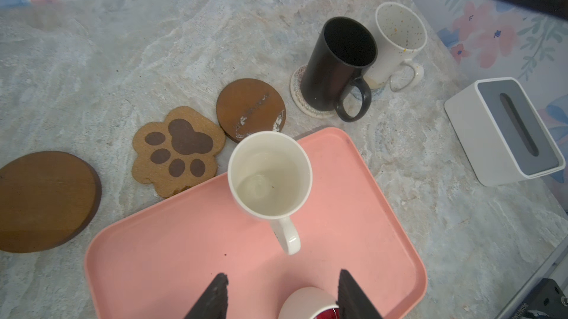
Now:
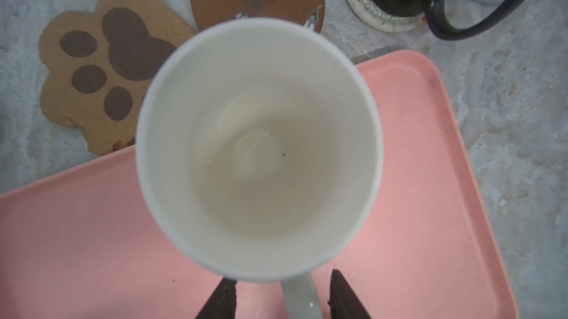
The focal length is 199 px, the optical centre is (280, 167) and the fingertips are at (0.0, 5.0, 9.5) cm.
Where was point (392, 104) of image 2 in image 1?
[329, 154]
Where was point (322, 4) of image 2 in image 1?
[284, 108]
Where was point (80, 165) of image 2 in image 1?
[155, 204]
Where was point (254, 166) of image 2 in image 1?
[257, 193]
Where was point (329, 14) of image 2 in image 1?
[288, 112]
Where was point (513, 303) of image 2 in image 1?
[421, 263]
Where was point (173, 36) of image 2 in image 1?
[207, 130]
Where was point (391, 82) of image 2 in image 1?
[326, 143]
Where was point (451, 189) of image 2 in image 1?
[372, 198]
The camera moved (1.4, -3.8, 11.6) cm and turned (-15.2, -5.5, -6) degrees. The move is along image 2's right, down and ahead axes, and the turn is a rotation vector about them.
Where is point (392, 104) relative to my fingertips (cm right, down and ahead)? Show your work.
In image 1: (329, 154)
Lens distortion: small
Without the rotation = (329, 154) rotated by (15.2, 5.5, 6) degrees = (357, 104)
Disparity in x = 357 - 392 = -35 px
Pixels from centre = 357 - 280 = 77 px
Depth = (focal length * move right - pixels from centre * move ahead) / disparity = (199 * 1.4 - 77 * 11.6) / (-35) = (278.6 - 893.2) / (-35) = -614.6 / (-35) = 17.6 cm
Right of the camera: about 10.0 cm
Down from the camera: about -5.1 cm
Offset = (right, down, depth) - fingertips = (10.0, -5.1, 17.6) - (0.0, 5.0, 9.5) = (10.0, -10.1, 8.1) cm
Between the fingers? no
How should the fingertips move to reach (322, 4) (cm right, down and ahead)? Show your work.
In image 1: (284, 108)
Lens distortion: small
Without the rotation = (284, 108) rotated by (15.2, 5.5, 6) degrees = (315, 45)
Disparity in y = 45 - 4 = 41 px
Pixels from centre = 45 - 167 = -122 px
Depth = (focal length * move down - pixels from centre * move ahead) / disparity = (199 * (-3.8) - (-122) * 11.6) / 41 = (-756.2 - (-1415.2)) / 41 = 659 / 41 = 16.1 cm
Right of the camera: about 3.4 cm
Down from the camera: about -12.3 cm
Offset = (right, down, depth) - fingertips = (3.4, -12.3, 16.1) - (0.0, 5.0, 9.5) = (3.4, -17.3, 6.6) cm
Between the fingers? no
